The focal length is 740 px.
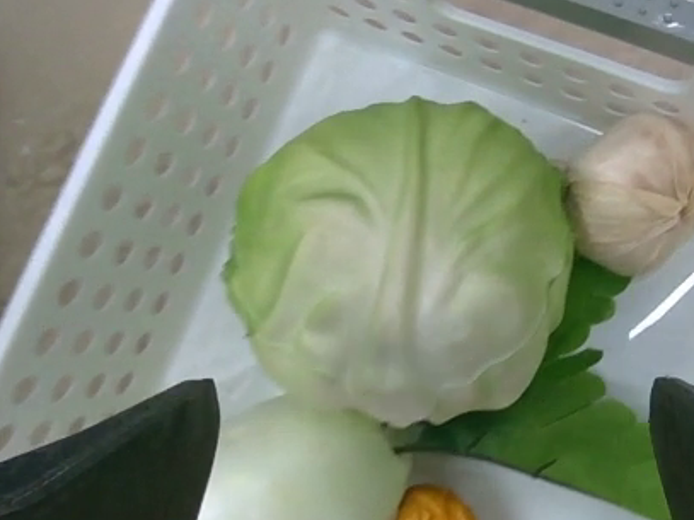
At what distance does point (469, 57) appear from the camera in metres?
0.247

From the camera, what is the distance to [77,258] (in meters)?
0.219

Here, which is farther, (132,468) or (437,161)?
(437,161)

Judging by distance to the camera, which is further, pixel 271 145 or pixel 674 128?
pixel 271 145

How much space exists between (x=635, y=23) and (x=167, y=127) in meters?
0.136

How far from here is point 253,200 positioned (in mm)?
203

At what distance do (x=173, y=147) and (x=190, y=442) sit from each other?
0.121 meters

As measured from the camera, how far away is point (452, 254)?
0.178 meters

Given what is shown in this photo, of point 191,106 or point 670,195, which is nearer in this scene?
point 670,195

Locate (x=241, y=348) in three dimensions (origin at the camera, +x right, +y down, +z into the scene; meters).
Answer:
(-0.038, 0.032, 0.280)

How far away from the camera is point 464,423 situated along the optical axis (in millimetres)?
229

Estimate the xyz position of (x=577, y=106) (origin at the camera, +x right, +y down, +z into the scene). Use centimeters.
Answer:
(7.8, -5.2, 24.2)

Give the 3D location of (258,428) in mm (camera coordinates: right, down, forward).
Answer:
(-25, 49, 224)

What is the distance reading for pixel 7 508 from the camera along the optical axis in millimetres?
82

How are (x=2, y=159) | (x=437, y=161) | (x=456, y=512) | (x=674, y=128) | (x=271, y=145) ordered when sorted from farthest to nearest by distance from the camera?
(x=2, y=159)
(x=271, y=145)
(x=456, y=512)
(x=674, y=128)
(x=437, y=161)

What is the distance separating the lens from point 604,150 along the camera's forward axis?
21.0 centimetres

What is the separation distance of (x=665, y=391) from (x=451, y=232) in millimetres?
65

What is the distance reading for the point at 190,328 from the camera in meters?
0.283

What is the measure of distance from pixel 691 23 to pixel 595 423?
12.2 centimetres

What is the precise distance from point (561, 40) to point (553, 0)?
0.028m

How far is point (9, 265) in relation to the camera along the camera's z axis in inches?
12.38

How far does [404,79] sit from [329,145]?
0.093 m

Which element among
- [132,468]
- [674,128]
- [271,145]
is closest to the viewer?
[132,468]
